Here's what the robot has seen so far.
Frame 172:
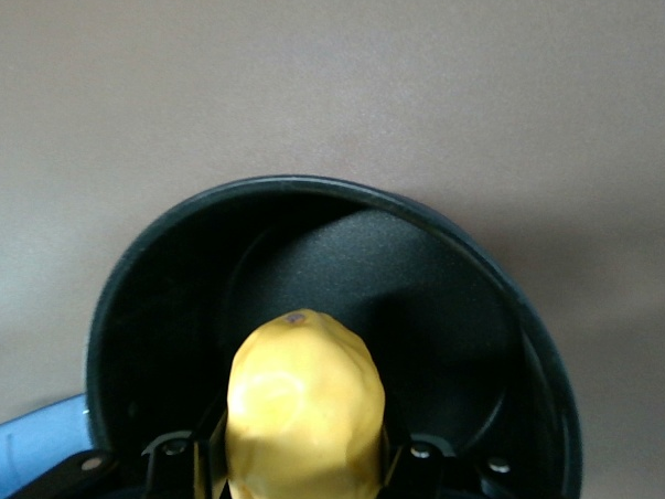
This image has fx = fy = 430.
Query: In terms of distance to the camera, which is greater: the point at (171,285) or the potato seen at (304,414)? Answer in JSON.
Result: {"answer": "point at (171,285)"}
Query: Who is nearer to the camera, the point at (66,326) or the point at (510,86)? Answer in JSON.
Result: {"answer": "point at (510,86)"}
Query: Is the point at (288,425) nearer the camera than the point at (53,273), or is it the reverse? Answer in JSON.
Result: {"answer": "point at (288,425)"}
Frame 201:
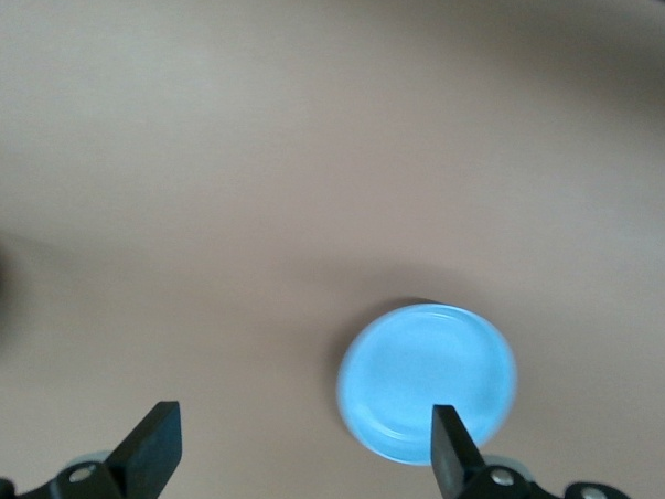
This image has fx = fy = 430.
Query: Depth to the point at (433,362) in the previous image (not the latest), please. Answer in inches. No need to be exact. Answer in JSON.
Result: {"answer_in": 8}
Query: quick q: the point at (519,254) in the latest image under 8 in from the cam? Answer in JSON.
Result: {"answer": false}
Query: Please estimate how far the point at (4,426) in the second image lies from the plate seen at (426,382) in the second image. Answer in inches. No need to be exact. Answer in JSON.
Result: {"answer_in": 19}
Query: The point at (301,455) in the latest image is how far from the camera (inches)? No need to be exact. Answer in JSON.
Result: {"answer_in": 20}
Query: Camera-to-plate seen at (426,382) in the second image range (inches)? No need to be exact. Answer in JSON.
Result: {"answer_in": 20}
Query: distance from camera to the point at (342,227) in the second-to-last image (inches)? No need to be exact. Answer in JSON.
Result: {"answer_in": 8}
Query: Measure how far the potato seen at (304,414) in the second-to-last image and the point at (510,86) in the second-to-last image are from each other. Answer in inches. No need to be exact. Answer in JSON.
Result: {"answer_in": 6}
